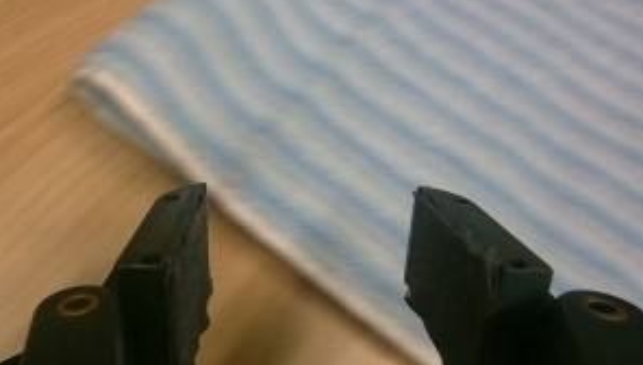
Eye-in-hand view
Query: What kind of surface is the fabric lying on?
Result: A light brown wooden surface
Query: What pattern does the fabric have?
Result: The fabric has blue and white stripes.
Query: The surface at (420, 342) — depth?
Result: 0.148 m
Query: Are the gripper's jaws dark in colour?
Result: Yes, the gripper's jaws are black.
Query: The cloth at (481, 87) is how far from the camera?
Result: 0.210 m
